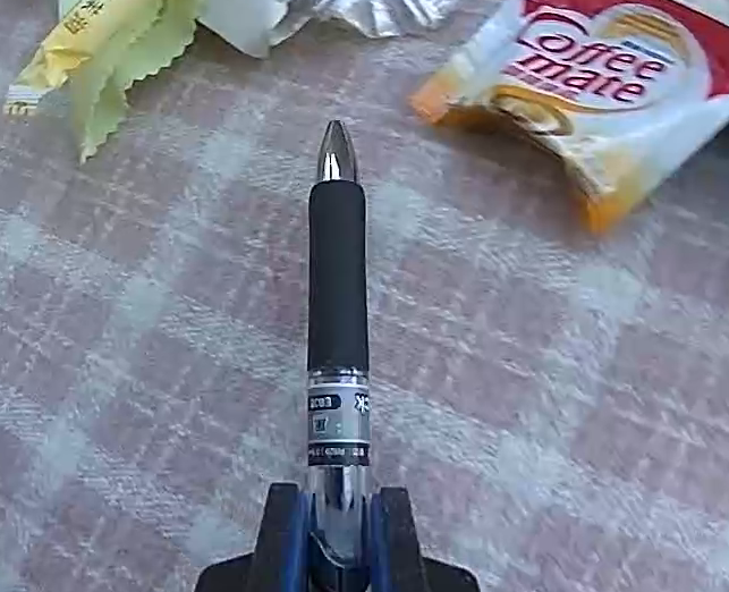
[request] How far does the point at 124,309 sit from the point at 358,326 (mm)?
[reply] About 63 millimetres
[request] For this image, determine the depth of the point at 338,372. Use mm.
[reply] About 124 millimetres
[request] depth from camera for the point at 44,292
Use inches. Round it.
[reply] About 6 inches
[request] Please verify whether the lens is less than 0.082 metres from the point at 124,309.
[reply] No
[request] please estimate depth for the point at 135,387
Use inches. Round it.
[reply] About 6 inches
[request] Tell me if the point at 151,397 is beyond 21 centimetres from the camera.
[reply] No
